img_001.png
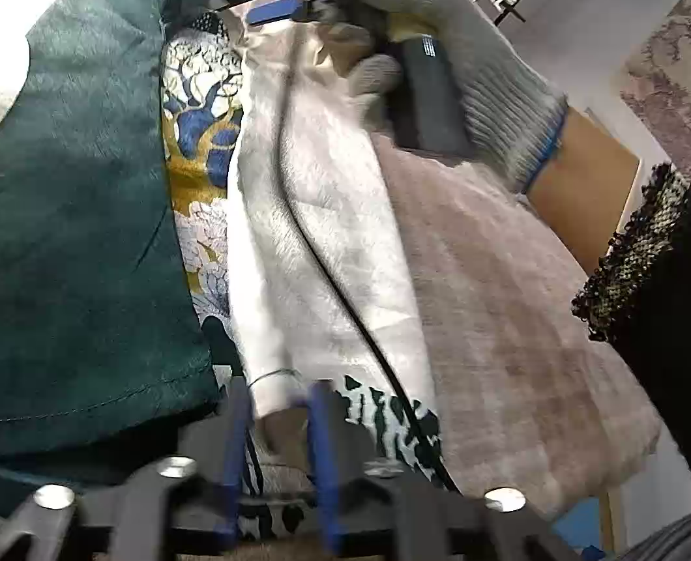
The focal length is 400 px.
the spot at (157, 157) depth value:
17.3 centimeters.
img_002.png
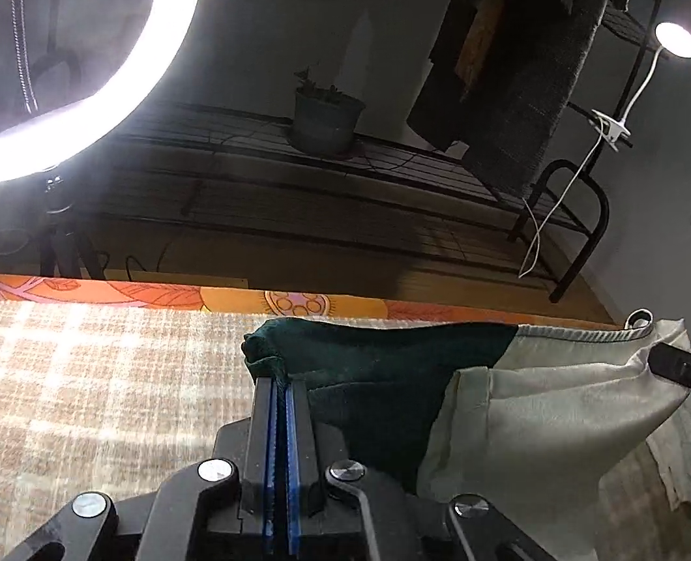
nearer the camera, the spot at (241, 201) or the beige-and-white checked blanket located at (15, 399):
The beige-and-white checked blanket located at (15, 399).
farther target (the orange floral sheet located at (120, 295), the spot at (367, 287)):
The spot at (367, 287).
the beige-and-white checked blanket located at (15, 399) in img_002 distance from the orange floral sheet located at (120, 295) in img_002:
12.0 centimeters.
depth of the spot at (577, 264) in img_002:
110.7 centimeters.
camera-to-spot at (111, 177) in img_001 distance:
15.5 centimeters.
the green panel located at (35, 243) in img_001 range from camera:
12.1 centimeters.
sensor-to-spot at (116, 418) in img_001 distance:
10.7 centimeters.
